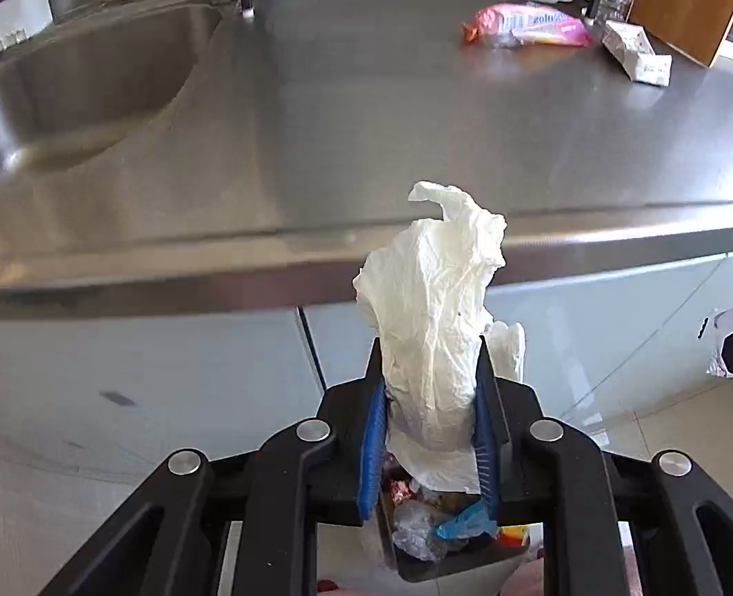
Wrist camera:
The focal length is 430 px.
the steel counter near (431, 131) vs the small white carton near (638, 52) closest: The steel counter.
further back: the crumpled white paper towel near (431, 310) or the pink snack wrapper near (527, 25): The pink snack wrapper.
camera range to the surface at (238, 436): 501 mm.
the small bin near (452, 552) observed depth: 603 mm.
